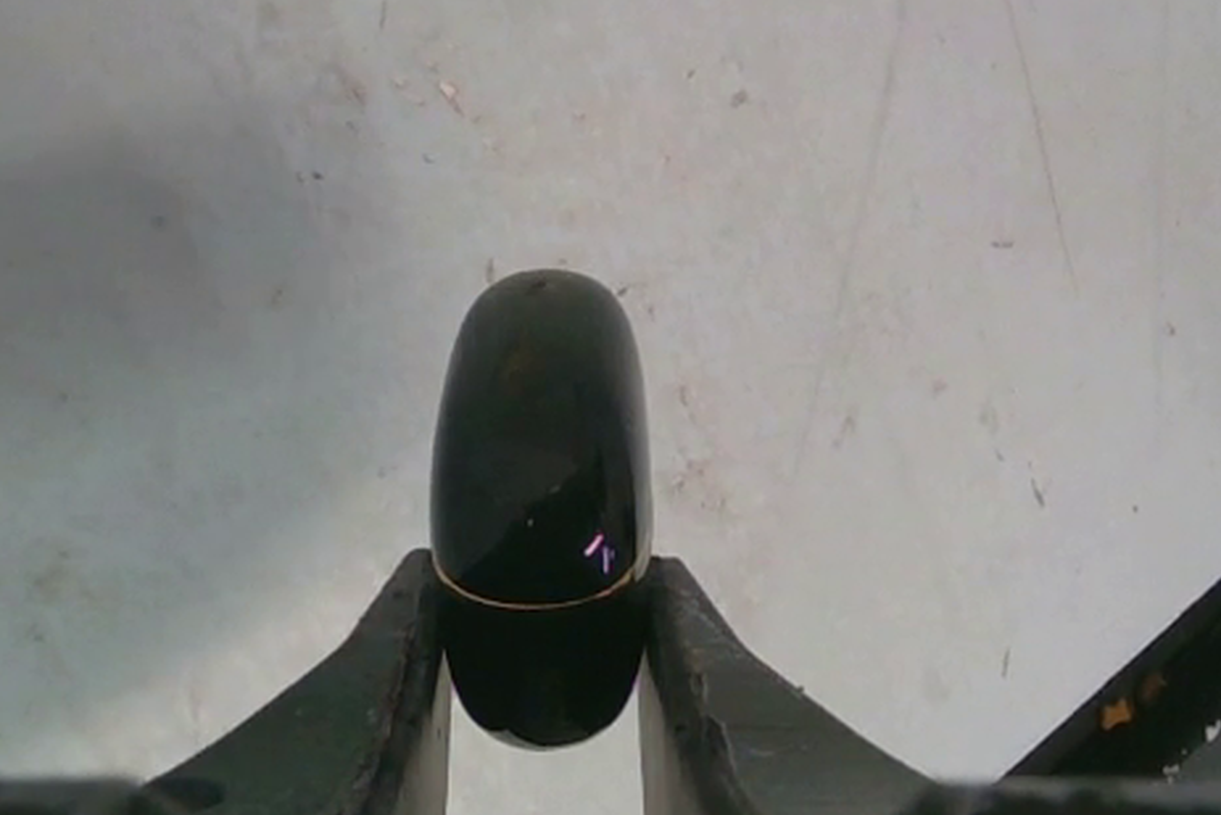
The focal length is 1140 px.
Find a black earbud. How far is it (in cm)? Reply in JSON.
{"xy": [539, 515], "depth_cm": 11.3}
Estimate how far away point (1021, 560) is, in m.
0.260
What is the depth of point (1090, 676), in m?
0.276
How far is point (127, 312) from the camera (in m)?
0.163
